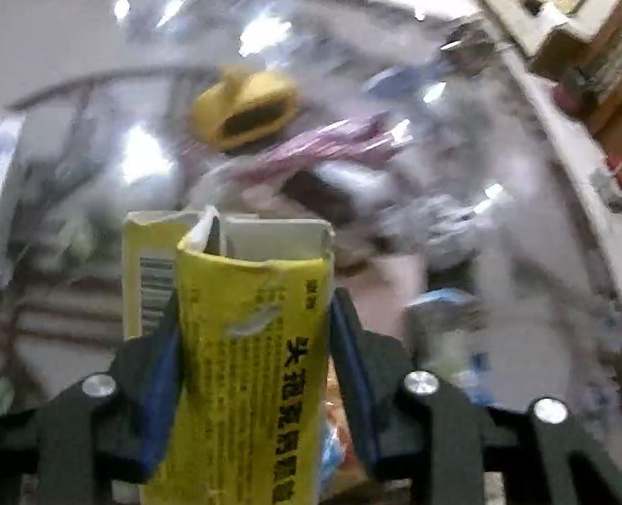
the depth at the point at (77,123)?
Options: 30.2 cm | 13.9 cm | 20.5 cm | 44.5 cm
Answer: 30.2 cm
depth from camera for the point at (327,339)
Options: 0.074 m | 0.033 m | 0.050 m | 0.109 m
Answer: 0.109 m
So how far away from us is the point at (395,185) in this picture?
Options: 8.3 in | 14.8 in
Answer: 14.8 in
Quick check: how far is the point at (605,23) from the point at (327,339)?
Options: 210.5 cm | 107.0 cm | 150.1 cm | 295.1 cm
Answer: 295.1 cm
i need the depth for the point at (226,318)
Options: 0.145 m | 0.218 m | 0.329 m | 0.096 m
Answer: 0.096 m
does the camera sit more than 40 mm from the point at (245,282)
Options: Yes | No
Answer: Yes
